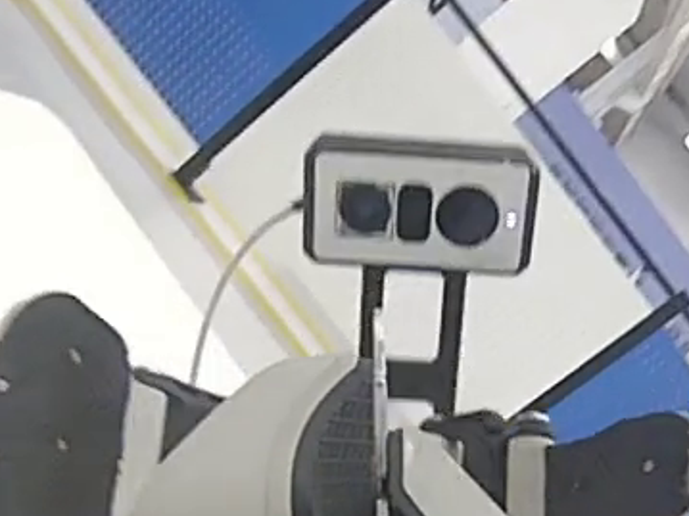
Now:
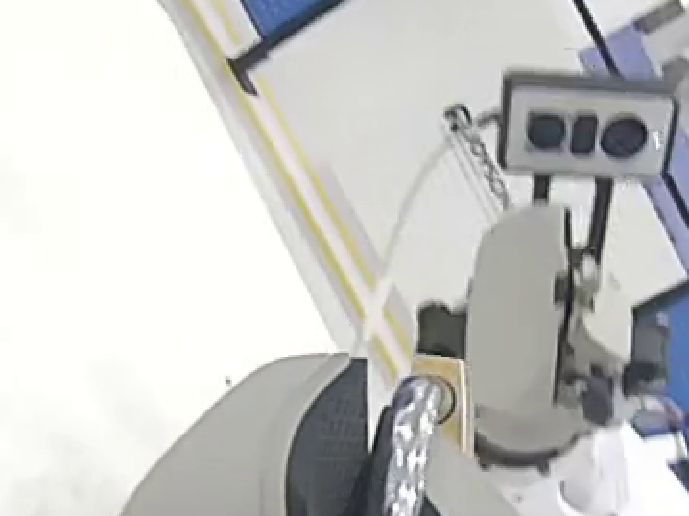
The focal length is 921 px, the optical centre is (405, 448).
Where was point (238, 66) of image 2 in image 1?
[182, 177]
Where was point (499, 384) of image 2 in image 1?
hidden
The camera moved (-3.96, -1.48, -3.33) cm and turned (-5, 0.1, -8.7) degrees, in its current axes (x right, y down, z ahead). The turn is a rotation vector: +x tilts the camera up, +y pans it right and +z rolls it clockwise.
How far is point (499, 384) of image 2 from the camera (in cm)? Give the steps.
Match in image 1: hidden, so can't triangulate
Estimated depth ≈ 27.2 cm
